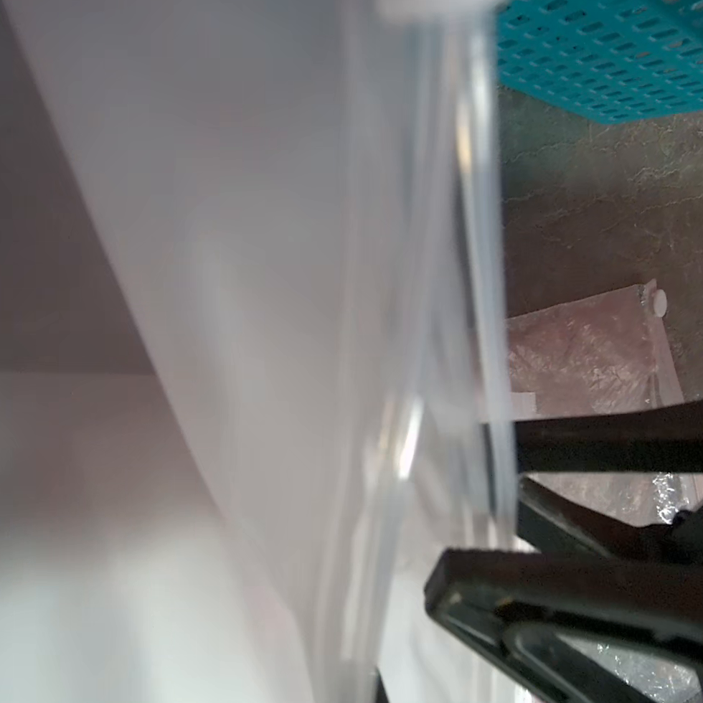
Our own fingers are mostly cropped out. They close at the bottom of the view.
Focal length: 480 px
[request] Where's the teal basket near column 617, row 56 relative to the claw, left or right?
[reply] Should be right.
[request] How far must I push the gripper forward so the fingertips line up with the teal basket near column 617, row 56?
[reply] Approximately 15.6 centimetres.
